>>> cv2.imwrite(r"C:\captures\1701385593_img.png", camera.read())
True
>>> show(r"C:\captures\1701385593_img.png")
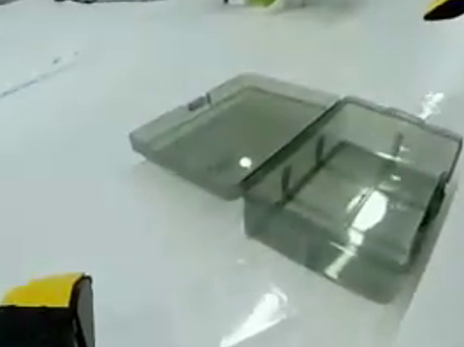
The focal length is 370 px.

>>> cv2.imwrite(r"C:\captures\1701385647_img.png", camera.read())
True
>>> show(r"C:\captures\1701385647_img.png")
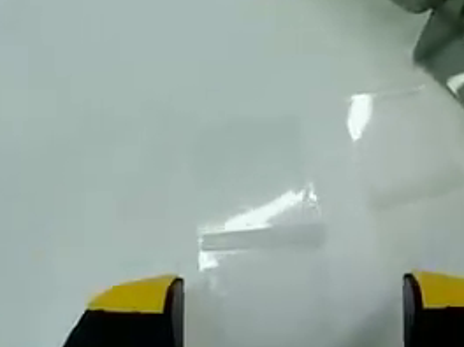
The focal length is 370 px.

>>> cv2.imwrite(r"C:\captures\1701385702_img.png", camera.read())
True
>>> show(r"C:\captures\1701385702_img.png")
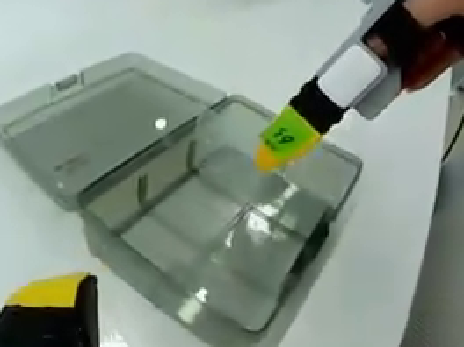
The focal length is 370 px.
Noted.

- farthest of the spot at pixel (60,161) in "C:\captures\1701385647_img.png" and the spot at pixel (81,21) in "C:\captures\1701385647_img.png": the spot at pixel (81,21) in "C:\captures\1701385647_img.png"
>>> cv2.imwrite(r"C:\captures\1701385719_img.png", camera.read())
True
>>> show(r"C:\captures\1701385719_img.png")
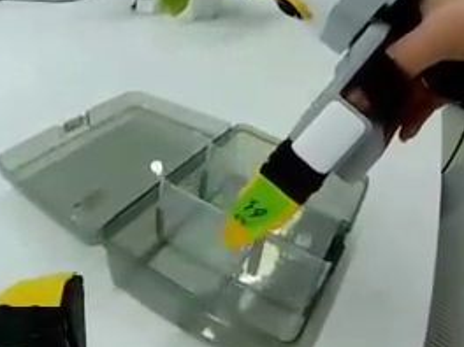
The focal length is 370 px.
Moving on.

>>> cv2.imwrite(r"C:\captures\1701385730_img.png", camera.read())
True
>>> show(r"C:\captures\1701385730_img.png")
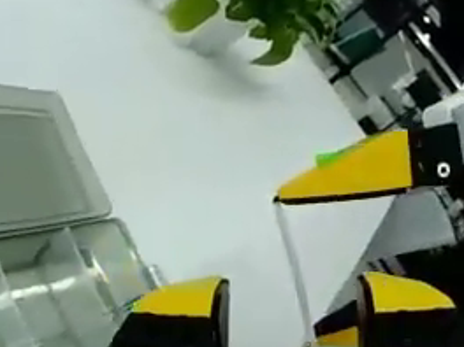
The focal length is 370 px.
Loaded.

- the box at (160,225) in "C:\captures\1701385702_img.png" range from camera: 238 millimetres
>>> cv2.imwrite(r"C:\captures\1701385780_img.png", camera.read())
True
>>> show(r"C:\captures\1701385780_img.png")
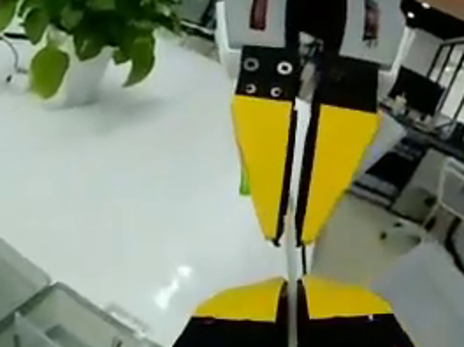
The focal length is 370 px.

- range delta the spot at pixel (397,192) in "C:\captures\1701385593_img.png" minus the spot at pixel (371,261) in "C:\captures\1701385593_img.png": 95 millimetres
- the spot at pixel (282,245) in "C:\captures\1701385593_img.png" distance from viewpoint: 239 millimetres
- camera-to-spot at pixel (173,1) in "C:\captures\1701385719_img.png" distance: 613 millimetres
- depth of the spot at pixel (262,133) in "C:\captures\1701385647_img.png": 171 millimetres
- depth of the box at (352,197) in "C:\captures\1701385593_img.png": 284 millimetres
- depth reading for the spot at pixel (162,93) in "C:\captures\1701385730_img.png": 484 millimetres
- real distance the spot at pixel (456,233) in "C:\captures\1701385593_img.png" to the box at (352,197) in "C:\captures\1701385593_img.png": 90 millimetres
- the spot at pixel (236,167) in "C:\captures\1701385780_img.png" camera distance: 700 millimetres
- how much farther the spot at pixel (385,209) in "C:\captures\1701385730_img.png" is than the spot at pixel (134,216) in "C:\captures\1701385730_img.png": 791 millimetres
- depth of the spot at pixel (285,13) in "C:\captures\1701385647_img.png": 204 millimetres
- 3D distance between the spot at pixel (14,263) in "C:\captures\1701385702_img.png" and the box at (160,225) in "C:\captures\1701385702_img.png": 100 millimetres
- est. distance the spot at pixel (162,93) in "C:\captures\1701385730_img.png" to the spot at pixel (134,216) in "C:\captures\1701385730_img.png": 212 millimetres
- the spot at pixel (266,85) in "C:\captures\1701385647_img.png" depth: 183 millimetres
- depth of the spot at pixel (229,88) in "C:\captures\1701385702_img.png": 381 millimetres
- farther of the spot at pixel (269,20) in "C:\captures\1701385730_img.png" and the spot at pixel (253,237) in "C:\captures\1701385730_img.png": the spot at pixel (269,20) in "C:\captures\1701385730_img.png"
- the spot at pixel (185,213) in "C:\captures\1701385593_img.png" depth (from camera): 277 millimetres
